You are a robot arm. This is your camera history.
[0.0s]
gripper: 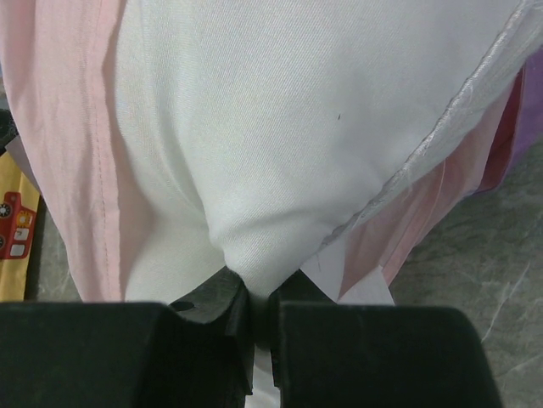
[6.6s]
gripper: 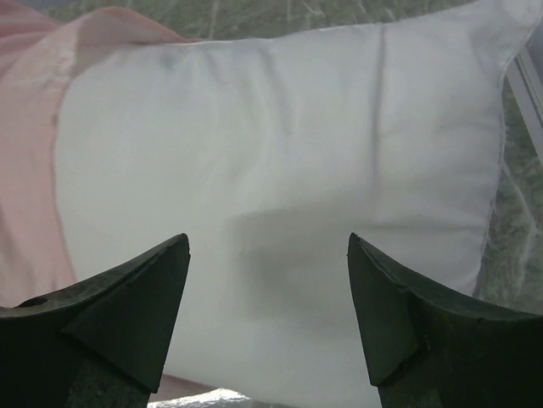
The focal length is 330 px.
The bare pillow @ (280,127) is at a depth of 210 mm.
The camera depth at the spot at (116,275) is 96 mm.
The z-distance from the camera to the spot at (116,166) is 222 mm.
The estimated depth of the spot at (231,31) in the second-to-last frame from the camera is 78 mm.
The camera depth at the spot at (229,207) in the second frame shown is 204 mm.
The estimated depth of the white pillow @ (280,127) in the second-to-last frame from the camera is 81 mm.
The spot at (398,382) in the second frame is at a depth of 85 mm.
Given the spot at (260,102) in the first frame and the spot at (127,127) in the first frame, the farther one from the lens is the spot at (127,127) in the first frame.
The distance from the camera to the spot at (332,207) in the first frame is 89 mm.
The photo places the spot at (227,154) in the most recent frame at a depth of 210 mm.
